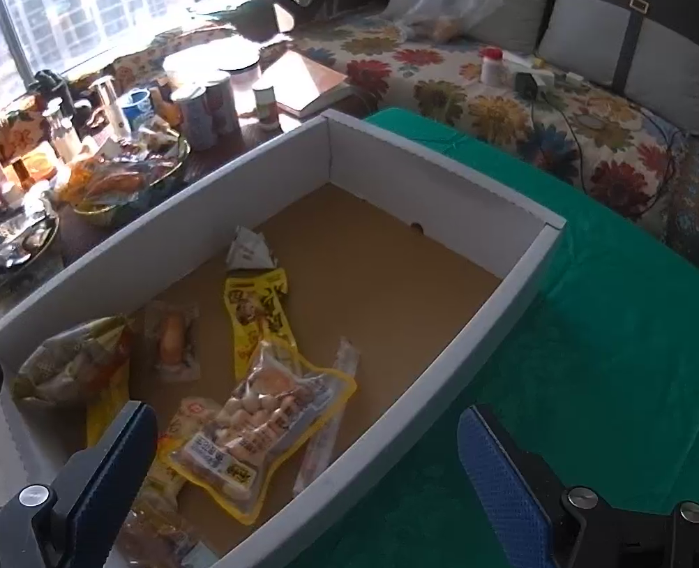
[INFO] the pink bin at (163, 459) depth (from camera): Not in view
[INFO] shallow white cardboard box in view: Y
